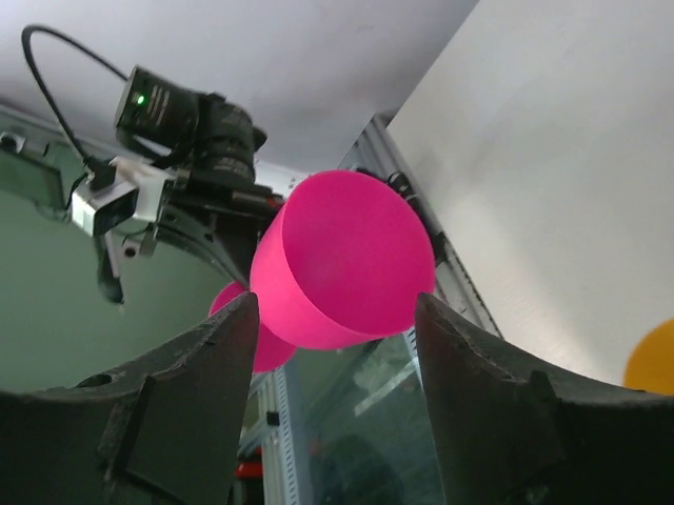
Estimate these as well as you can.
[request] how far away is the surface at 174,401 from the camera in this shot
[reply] 0.072 metres, roughly.
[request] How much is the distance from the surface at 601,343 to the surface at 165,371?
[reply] Looks like 0.403 metres.
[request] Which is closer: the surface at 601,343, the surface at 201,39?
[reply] Going with the surface at 601,343.
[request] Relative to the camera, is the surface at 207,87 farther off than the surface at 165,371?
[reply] yes
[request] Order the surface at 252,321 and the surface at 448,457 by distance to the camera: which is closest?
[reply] Pretty sure it's the surface at 448,457.
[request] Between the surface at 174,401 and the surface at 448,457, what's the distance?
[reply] ~0.071 metres
